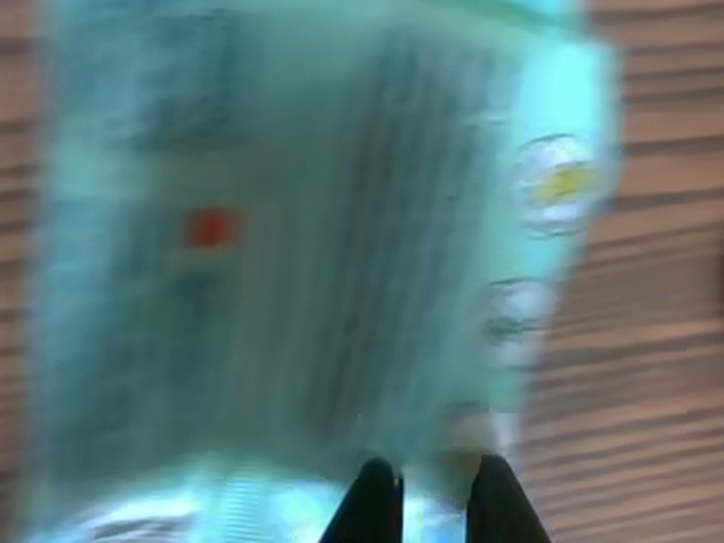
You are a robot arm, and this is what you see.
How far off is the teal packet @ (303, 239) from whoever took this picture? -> 10.6 cm
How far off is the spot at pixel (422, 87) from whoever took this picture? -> 9.8 cm
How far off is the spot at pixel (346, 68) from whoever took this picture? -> 9.9 cm
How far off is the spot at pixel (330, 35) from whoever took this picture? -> 9.8 cm
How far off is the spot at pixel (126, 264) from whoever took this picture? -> 10.9 cm
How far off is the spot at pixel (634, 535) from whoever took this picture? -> 13.5 cm
